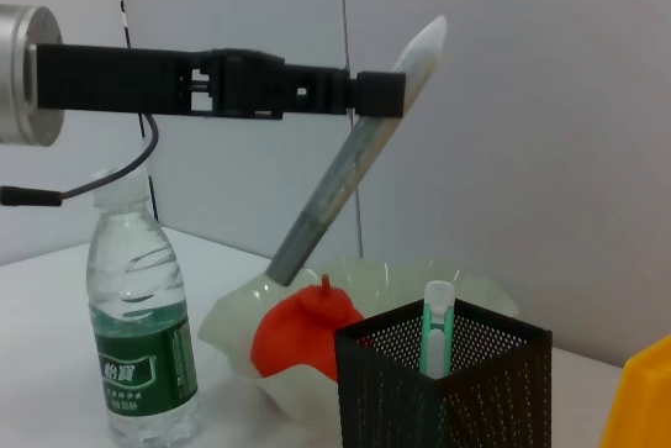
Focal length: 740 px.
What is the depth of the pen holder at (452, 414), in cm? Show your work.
Actual span ≈ 9.7 cm
Opposite edges: (341, 414), (550, 414)
Span in the image = 550 − 341 = 209 px
Distance = focal length × actual span / span in the image = 740 × 9.7 / 209 = 34.3 cm
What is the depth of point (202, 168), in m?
0.91
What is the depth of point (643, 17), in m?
0.46
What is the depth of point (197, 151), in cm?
90.9
